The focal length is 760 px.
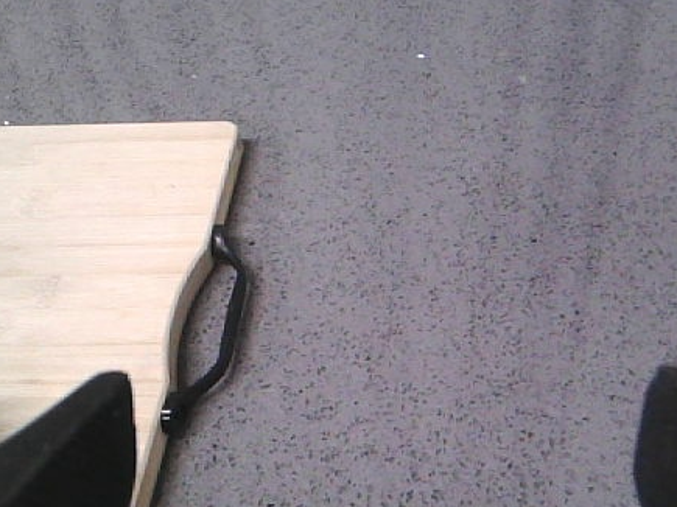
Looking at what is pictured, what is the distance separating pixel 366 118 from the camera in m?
0.47

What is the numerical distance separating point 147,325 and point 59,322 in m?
0.04

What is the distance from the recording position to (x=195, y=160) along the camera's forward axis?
43.1cm

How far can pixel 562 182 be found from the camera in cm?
41.3

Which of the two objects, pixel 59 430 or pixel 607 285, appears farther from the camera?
pixel 607 285

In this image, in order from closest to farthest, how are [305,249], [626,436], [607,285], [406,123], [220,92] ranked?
[626,436]
[607,285]
[305,249]
[406,123]
[220,92]

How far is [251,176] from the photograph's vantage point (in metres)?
0.44

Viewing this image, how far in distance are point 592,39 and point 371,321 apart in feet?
0.89

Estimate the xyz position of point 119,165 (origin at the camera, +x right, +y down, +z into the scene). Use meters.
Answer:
(-0.122, -0.049, 0.435)

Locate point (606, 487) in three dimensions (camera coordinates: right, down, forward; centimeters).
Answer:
(10.5, 9.2, 29.8)

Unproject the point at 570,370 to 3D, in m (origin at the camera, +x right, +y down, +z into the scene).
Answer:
(0.103, 0.052, 0.334)

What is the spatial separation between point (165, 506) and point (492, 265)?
0.18m

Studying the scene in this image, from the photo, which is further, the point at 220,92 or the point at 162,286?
the point at 220,92

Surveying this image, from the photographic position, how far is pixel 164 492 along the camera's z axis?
32.0 cm

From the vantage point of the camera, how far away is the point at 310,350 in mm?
357

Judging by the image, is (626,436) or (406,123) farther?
(406,123)

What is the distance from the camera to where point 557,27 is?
51.4 centimetres

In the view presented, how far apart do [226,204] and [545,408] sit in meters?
0.20

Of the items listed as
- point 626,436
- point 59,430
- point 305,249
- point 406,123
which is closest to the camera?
point 59,430

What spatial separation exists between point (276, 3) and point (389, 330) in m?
0.32

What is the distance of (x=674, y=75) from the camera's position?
1.526 ft

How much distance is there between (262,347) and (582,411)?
147 millimetres

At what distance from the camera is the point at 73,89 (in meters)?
0.52
